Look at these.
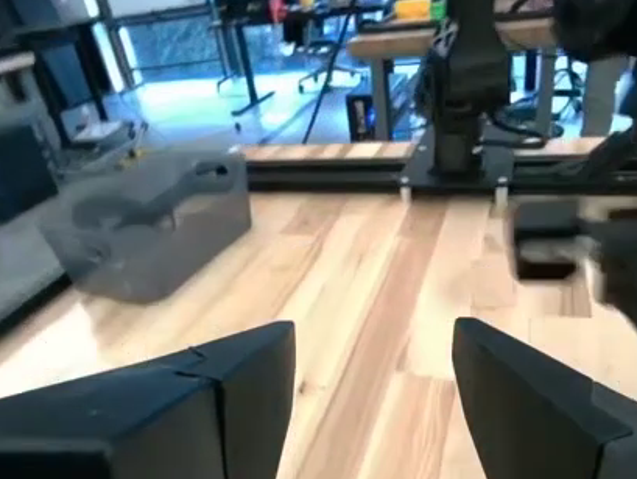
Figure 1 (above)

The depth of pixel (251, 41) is 4.75 meters.
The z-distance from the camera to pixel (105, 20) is 4.75 meters.
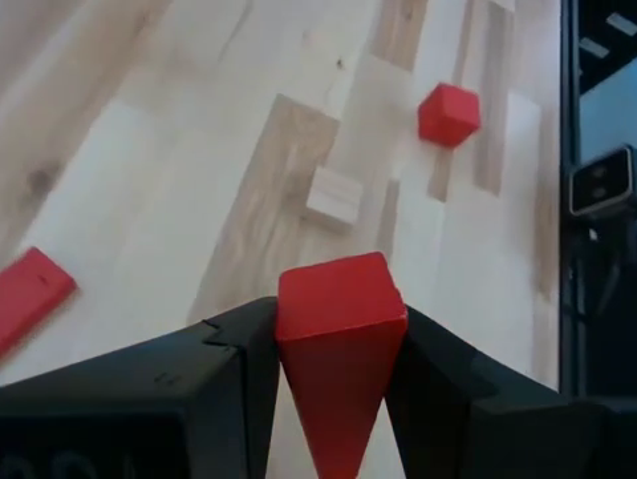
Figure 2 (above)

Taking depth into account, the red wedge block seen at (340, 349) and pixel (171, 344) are 0.04 meters apart.
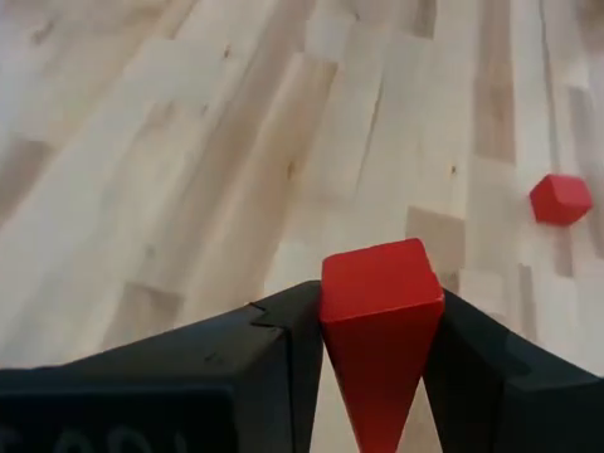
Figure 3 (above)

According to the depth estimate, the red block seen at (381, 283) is 0.09 meters from the camera.
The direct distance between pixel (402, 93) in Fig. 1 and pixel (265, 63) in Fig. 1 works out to 3.02 meters.
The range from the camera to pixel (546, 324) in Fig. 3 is 0.28 meters.
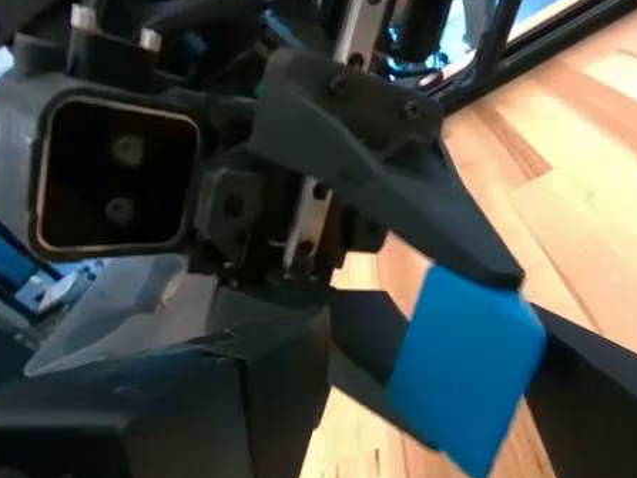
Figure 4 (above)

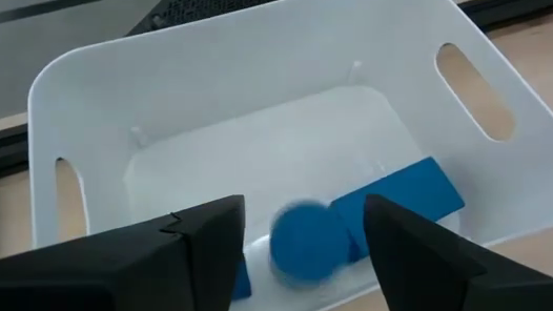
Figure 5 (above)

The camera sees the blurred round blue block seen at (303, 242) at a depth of 0.13 meters.
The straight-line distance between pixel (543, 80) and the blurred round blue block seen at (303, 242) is 0.24 meters.
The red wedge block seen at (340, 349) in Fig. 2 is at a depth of 0.09 meters.
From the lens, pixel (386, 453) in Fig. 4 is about 0.26 meters away.
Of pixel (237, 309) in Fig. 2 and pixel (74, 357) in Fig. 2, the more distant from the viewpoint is pixel (74, 357) in Fig. 2.
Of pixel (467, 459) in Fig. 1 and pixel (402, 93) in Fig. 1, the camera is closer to pixel (467, 459) in Fig. 1.
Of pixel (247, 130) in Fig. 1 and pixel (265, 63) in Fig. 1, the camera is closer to pixel (247, 130) in Fig. 1.
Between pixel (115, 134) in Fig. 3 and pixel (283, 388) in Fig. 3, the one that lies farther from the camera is pixel (115, 134) in Fig. 3.
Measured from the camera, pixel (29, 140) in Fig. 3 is 0.32 meters away.
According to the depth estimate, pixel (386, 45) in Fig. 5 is 0.20 meters from the camera.
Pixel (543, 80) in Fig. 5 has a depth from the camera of 0.25 meters.
